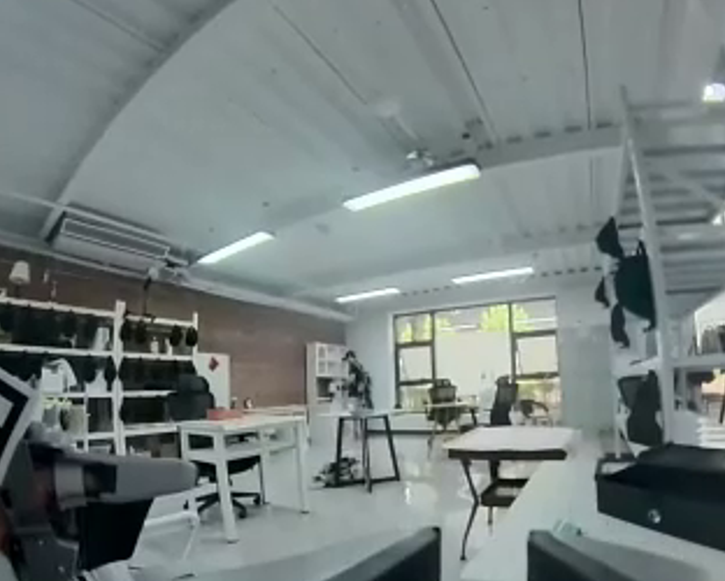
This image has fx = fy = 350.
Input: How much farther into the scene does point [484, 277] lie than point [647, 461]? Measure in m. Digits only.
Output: 4.28
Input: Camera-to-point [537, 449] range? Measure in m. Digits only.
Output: 1.36
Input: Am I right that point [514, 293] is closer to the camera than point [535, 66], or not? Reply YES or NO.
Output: NO
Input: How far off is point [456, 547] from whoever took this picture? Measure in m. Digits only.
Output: 1.68
